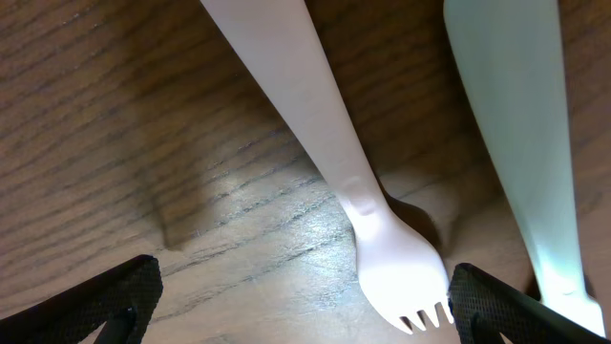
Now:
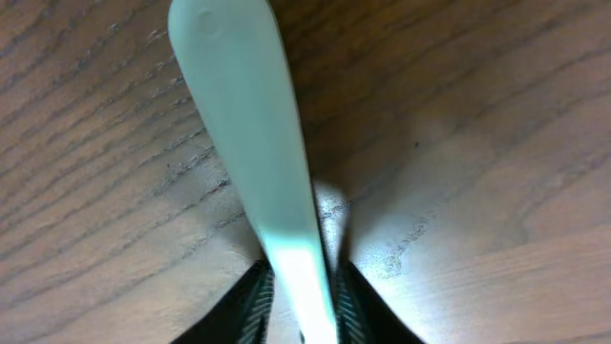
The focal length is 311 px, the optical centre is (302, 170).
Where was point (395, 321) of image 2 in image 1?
on the gripper
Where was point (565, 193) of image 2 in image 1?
out of view
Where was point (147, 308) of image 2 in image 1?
[294, 286]
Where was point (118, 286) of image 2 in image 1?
[273, 261]
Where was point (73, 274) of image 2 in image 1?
[230, 248]
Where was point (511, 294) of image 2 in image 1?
out of view
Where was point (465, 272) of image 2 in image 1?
out of view
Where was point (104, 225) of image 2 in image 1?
[283, 193]
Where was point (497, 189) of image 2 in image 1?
out of view
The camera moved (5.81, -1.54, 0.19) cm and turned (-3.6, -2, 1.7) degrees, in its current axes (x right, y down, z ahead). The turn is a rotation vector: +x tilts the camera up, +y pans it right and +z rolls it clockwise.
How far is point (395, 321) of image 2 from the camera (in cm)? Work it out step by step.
Same point in image 1: it moves with the camera, so can't triangulate
Depth by eye ≈ 6.3 cm
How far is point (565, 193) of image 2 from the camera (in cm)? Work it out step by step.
Same point in image 1: out of view, so can't triangulate
Depth by eye ≈ 8.2 cm
